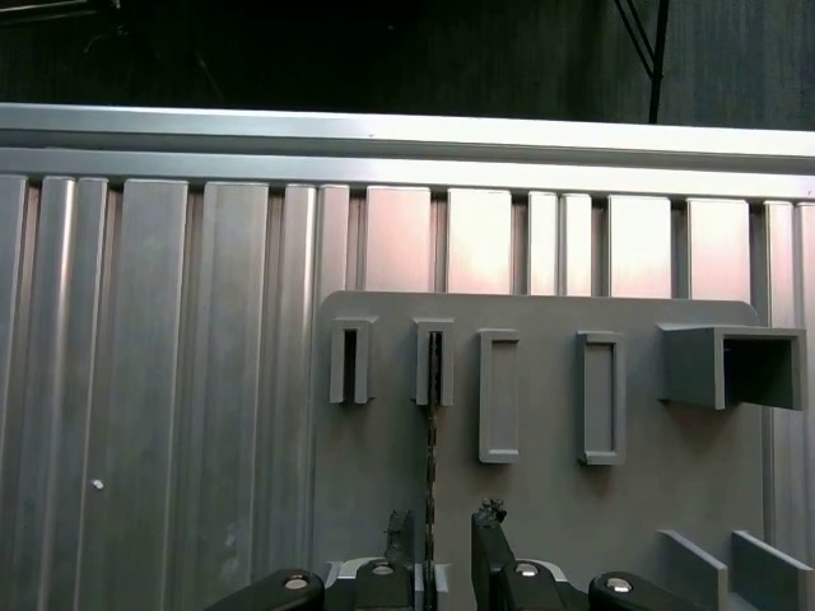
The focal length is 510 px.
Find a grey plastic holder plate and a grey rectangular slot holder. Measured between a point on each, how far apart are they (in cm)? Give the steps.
Grey plastic holder plate: pixel (683, 474), depth: about 23.3 cm
Grey rectangular slot holder: pixel (601, 349), depth: about 22.6 cm
Gap in the image plane: about 7.2 cm
Depth gap = 23.3 - 22.6 = 0.7 cm
Distance = sqrt(gap in the image plane^2 + depth gap^2) = sqrt(7.2^2 + 0.7^2) = 7.2 cm
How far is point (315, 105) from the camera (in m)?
1.11
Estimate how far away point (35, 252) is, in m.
0.24
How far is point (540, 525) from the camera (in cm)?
23.0
